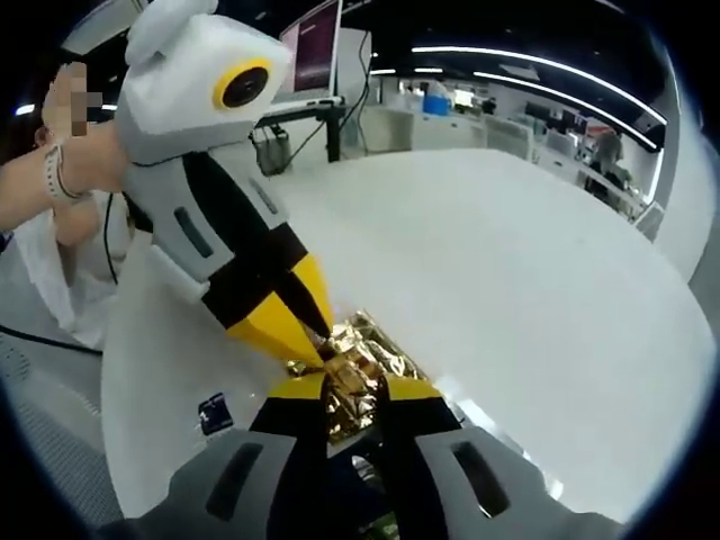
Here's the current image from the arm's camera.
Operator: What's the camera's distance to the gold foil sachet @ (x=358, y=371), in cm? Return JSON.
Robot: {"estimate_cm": 12.8}
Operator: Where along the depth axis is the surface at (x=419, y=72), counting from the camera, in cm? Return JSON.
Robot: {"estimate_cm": 365.1}
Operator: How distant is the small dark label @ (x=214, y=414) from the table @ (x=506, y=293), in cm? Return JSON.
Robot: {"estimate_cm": 22.9}
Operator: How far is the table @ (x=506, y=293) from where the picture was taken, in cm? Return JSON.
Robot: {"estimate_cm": 17.2}
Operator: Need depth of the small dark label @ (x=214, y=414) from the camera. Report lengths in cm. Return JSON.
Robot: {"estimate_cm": 10.0}
